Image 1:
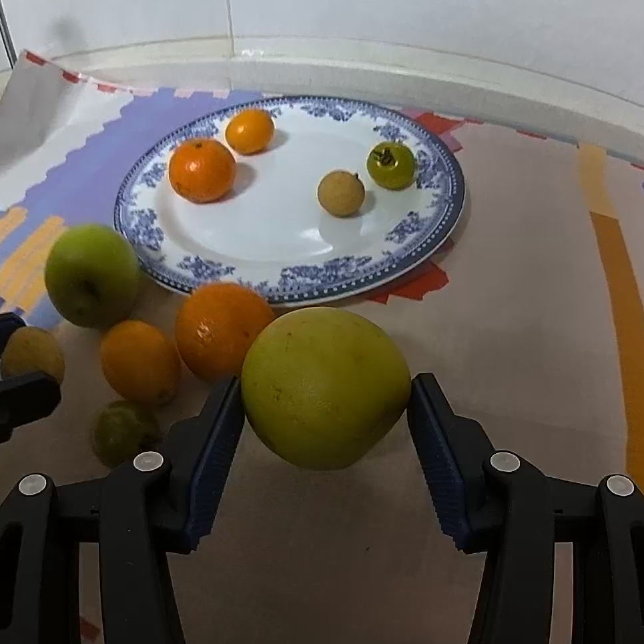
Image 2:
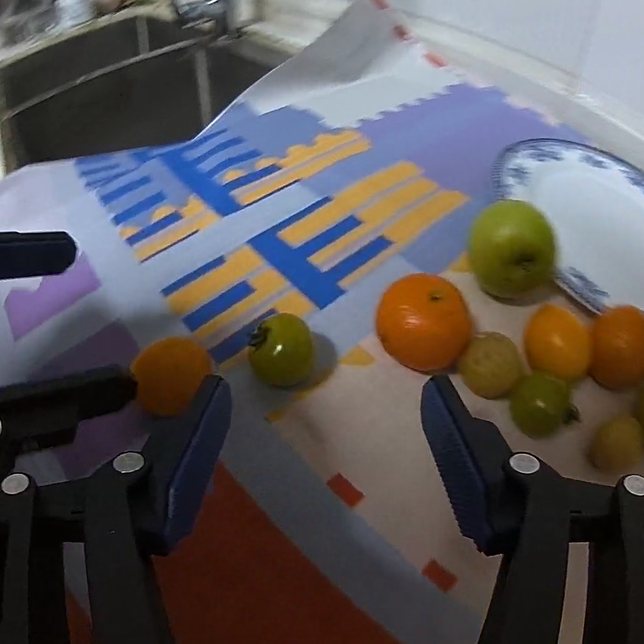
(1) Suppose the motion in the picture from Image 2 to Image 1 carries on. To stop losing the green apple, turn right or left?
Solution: left
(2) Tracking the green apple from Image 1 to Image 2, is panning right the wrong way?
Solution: no
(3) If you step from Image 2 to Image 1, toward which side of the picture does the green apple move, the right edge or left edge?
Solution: left edge
